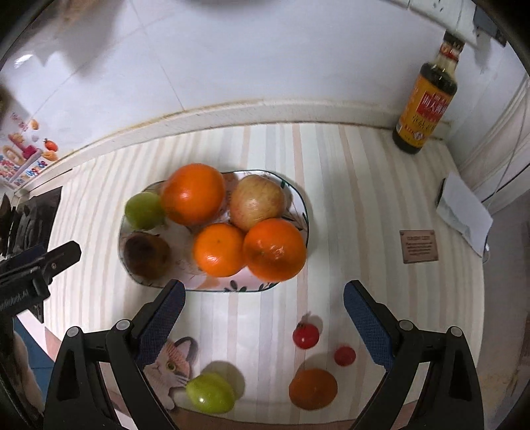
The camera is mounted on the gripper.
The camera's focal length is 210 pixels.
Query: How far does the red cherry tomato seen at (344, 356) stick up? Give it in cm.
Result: About 1.9 cm
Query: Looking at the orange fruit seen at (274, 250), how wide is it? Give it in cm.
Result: About 6.0 cm
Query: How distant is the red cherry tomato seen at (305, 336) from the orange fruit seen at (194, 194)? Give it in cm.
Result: About 20.0 cm
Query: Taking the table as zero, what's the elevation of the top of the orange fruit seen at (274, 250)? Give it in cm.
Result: About 7.7 cm
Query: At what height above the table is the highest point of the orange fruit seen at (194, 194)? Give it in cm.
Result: About 8.2 cm
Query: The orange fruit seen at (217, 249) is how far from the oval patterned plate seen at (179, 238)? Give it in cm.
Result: About 9.5 cm
